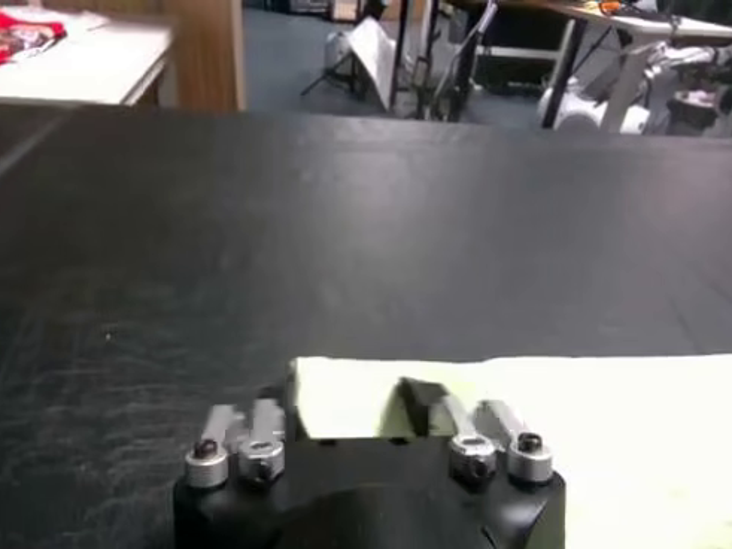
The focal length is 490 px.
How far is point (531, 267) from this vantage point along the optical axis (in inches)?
13.68

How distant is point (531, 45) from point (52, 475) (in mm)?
4164

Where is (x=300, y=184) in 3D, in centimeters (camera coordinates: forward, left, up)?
(40.9, 5.5, 7.6)

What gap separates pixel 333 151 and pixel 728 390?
0.350 m

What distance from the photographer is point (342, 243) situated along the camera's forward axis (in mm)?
341

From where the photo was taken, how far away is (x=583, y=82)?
10.131ft

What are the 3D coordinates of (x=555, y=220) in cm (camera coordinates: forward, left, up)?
(40.7, -15.3, 4.4)

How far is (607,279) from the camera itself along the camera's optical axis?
1.137ft

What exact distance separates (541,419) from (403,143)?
328mm

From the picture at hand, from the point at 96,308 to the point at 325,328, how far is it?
126mm

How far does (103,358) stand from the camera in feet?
0.756

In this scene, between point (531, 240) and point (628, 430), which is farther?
point (531, 240)

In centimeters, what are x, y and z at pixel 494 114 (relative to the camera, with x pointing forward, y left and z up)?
(327.6, -83.7, 105.2)

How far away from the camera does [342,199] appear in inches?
15.54

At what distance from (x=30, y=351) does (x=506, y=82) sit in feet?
13.467

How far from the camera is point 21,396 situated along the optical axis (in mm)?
207

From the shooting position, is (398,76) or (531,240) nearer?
(531,240)

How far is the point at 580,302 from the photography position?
0.321 metres

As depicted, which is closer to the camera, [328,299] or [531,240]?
[328,299]

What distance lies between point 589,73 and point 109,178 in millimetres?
3431

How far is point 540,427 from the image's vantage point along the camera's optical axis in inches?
9.89

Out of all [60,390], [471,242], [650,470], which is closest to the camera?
[60,390]

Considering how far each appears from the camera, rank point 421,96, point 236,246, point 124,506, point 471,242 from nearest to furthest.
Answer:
point 124,506 → point 236,246 → point 471,242 → point 421,96
